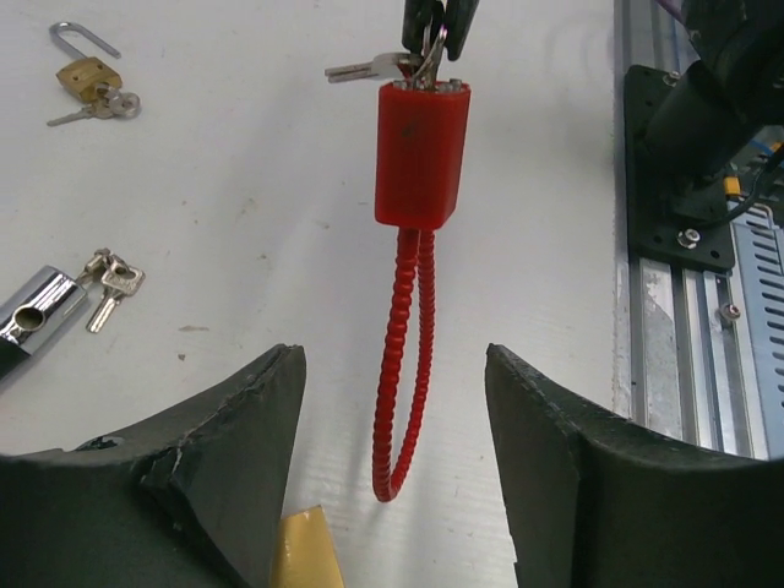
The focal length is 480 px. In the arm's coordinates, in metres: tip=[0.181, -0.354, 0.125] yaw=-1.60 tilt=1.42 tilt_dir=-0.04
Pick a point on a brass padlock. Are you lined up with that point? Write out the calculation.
Brass padlock: pixel (88, 74)
Going straight down, the gripper lands at: (392, 356)
Error right in the picture ≈ -0.200 m
Error up in the picture ≈ 0.228 m
Picture right, in the arm's axes = (cos(yaw), sin(yaw)) = (cos(-1.60), sin(-1.60)) = (-0.029, -1.000)
Picture up, in the arm's axes = (-sin(yaw), cos(yaw)) = (1.000, -0.029)
Move = error right * picture right + error up * picture up = -0.200 * (-0.029, -1.000) + 0.228 * (1.000, -0.029) = (0.234, 0.193) m
Goal = tip + move = (0.181, -0.354) + (0.234, 0.193) = (0.415, -0.161) m
Distance to move = sqrt(0.234^2 + 0.193^2) = 0.303 m
Lined up (within 0.02 m)? 0.303 >= 0.02, so no
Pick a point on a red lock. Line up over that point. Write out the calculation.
Red lock: pixel (423, 123)
Going straight down, the gripper lands at: (392, 356)
Error right in the picture ≈ -0.002 m
Error up in the picture ≈ 0.023 m
Picture right, in the arm's axes = (cos(yaw), sin(yaw)) = (cos(-1.60), sin(-1.60)) = (-0.029, -1.000)
Picture up, in the arm's axes = (-sin(yaw), cos(yaw)) = (1.000, -0.029)
Move = error right * picture right + error up * picture up = -0.002 * (-0.029, -1.000) + 0.023 * (1.000, -0.029) = (0.023, 0.001) m
Goal = tip + move = (0.181, -0.354) + (0.023, 0.001) = (0.204, -0.353) m
Distance to move = sqrt(0.023^2 + 0.001^2) = 0.023 m
Lined up before the move (within 0.02 m)? 0.023 >= 0.02, so no
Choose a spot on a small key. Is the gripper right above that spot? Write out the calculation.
Small key: pixel (387, 66)
Going straight down, the gripper lands at: (392, 356)
Error right in the picture ≈ -0.009 m
Error up in the picture ≈ 0.045 m
Picture right, in the arm's axes = (cos(yaw), sin(yaw)) = (cos(-1.60), sin(-1.60)) = (-0.029, -1.000)
Picture up, in the arm's axes = (-sin(yaw), cos(yaw)) = (1.000, -0.029)
Move = error right * picture right + error up * picture up = -0.009 * (-0.029, -1.000) + 0.045 * (1.000, -0.029) = (0.045, 0.008) m
Goal = tip + move = (0.181, -0.354) + (0.045, 0.008) = (0.226, -0.346) m
Distance to move = sqrt(0.045^2 + 0.008^2) = 0.046 m
Lined up (within 0.02 m)? 0.046 >= 0.02, so no
